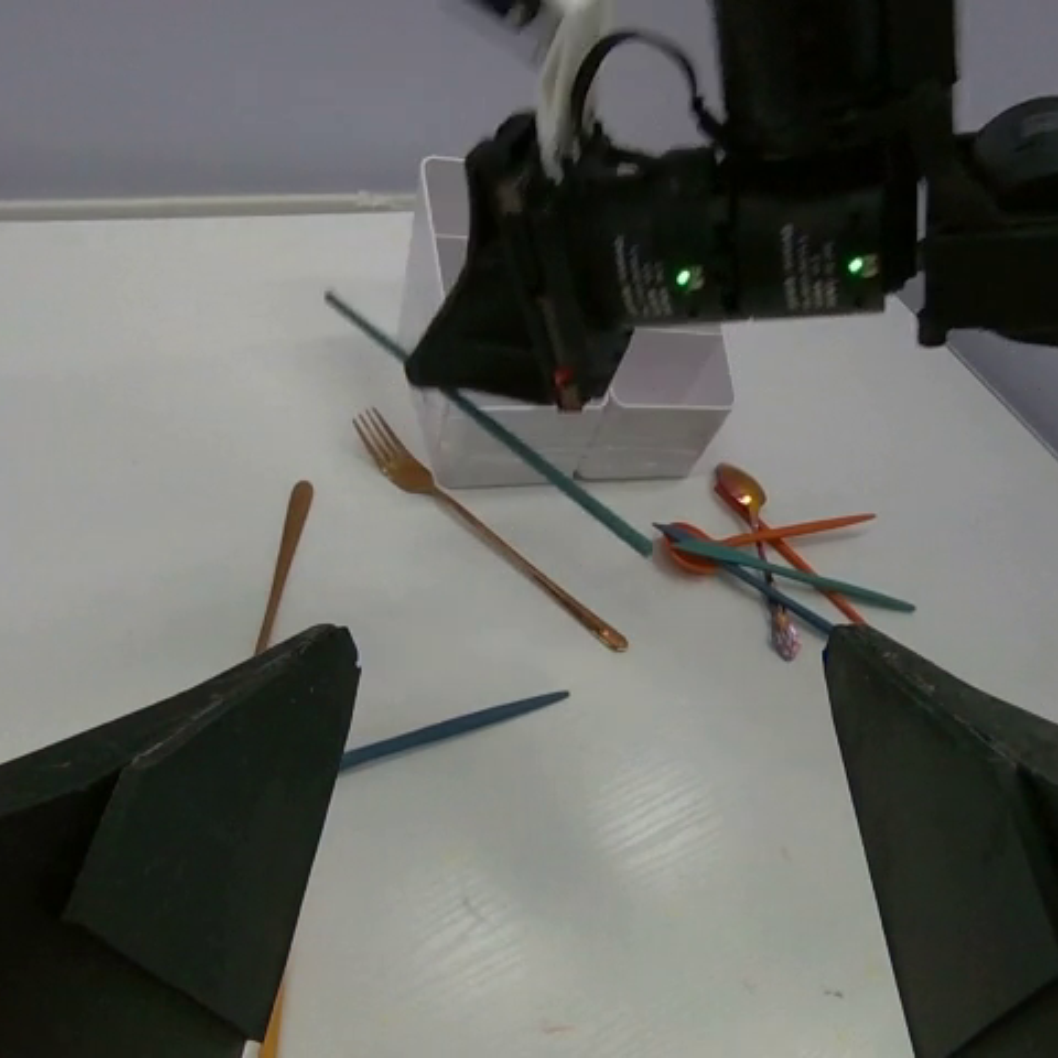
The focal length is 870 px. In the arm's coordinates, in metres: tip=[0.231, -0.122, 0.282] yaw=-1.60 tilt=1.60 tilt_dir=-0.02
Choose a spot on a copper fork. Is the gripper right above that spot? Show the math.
Copper fork: at (384, 446)
Going straight down, the gripper lands at: (389, 1009)
Gap right in the image ≈ -0.057 m
Gap up in the image ≈ 0.310 m
Image right, in the arm's axes = (cos(yaw), sin(yaw)) = (cos(-1.60), sin(-1.60)) = (-0.029, -1.000)
Image up, in the arm's axes = (-sin(yaw), cos(yaw)) = (1.000, -0.029)
Move = gap right × image right + gap up × image up = -0.057 × (-0.029, -1.000) + 0.310 × (1.000, -0.029) = (0.312, 0.048) m
Target = tip + move = (0.231, -0.122) + (0.312, 0.048) = (0.543, -0.074) m
Distance to move = √(0.312² + 0.048²) = 0.316 m
Lined up (within 0.02 m)? 0.316 ≥ 0.02, so no
